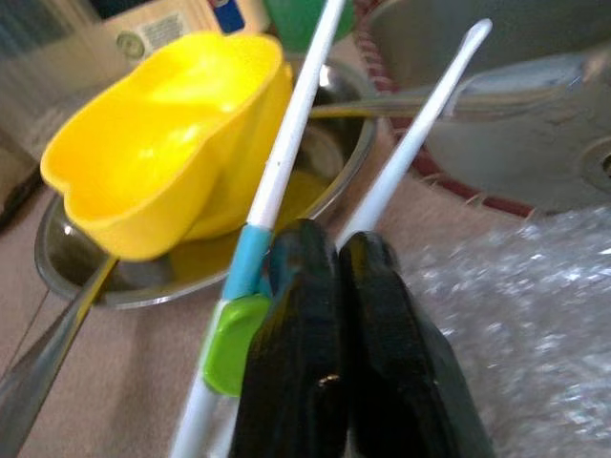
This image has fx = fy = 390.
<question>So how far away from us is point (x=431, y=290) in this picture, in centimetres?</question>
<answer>11 centimetres</answer>
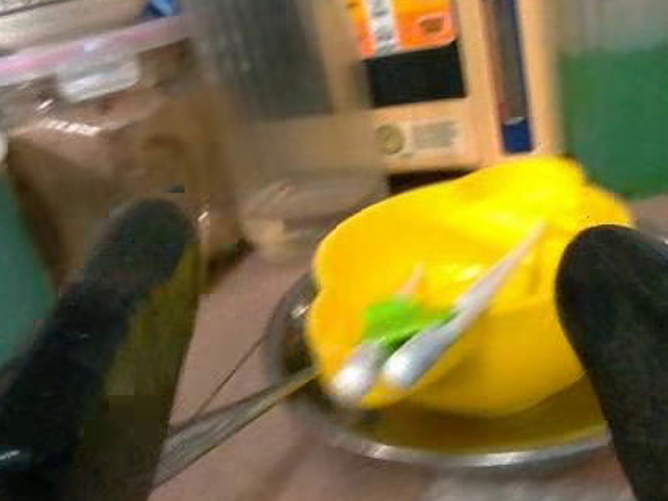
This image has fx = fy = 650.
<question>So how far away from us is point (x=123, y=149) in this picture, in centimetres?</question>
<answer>32 centimetres</answer>
